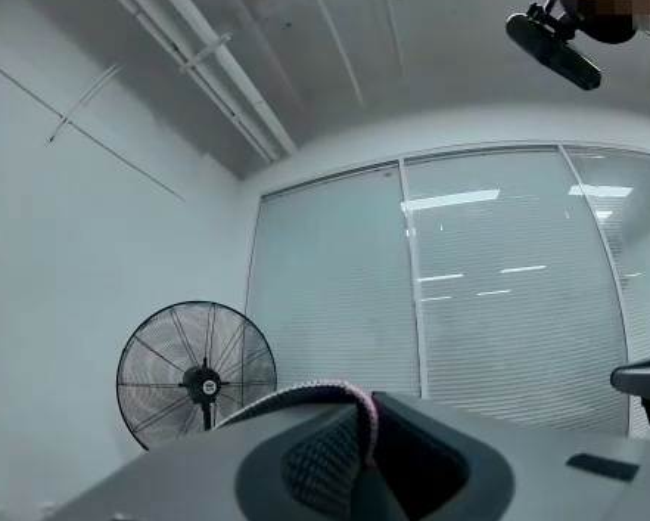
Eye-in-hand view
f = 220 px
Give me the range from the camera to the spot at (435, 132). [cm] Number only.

131.5

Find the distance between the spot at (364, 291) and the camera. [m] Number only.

1.116

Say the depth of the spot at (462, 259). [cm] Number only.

96.3

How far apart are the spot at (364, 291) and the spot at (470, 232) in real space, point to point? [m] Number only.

0.636

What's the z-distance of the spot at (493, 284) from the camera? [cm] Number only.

85.4

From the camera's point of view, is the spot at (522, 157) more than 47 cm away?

Yes

